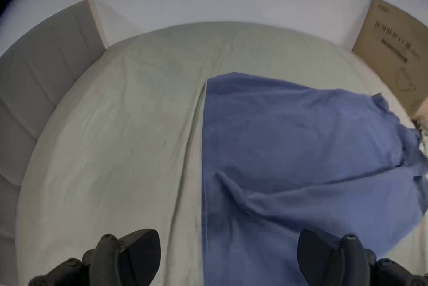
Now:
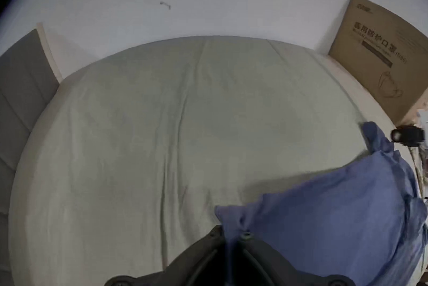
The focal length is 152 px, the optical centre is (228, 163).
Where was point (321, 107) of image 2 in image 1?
[336, 79]
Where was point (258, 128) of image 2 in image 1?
[281, 78]
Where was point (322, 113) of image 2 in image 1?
[336, 82]
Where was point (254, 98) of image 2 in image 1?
[279, 62]
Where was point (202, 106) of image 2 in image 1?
[239, 61]
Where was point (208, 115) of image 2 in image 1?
[243, 66]
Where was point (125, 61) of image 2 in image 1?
[170, 34]
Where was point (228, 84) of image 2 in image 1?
[259, 52]
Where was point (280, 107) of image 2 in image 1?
[299, 71]
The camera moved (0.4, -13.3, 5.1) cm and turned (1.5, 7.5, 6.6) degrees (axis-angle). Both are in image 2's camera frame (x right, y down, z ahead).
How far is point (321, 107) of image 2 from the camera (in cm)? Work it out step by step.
Same point in image 1: (336, 79)
Lens distortion: too large to triangulate
Depth by eye: about 33.6 cm
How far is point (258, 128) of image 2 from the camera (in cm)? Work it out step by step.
Same point in image 1: (281, 78)
Lens distortion: too large to triangulate
Depth by eye: about 26.2 cm
